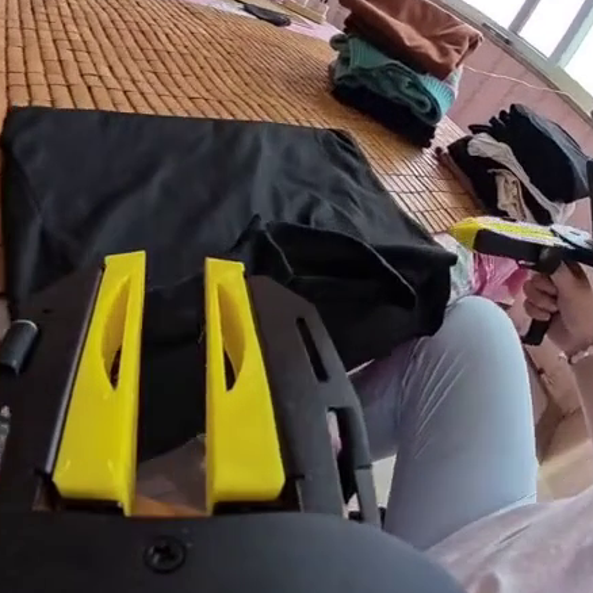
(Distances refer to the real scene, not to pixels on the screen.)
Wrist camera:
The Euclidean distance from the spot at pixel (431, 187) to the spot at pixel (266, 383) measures 70.5 cm.
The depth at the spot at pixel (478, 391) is 50.1 cm.
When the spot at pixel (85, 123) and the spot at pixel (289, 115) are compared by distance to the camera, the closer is the spot at pixel (85, 123).
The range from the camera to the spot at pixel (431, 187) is 69.9 cm.
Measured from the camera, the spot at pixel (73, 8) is 49.5 cm away.
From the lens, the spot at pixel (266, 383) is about 8.3 cm away.
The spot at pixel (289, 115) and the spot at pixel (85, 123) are 37.0 cm apart.
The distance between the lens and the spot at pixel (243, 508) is 6.5 cm.
